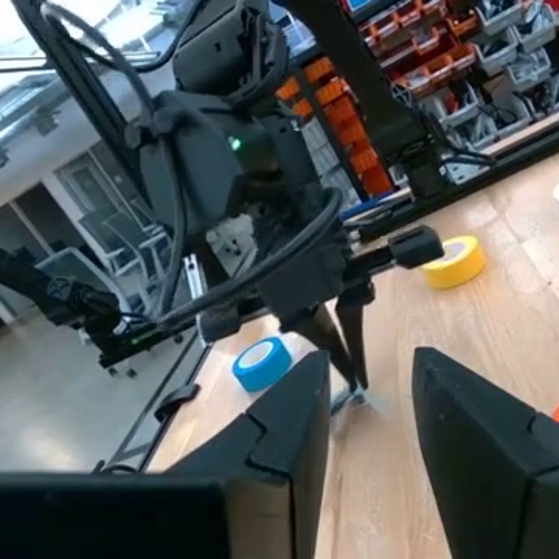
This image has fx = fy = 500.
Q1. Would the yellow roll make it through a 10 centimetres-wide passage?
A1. Yes.

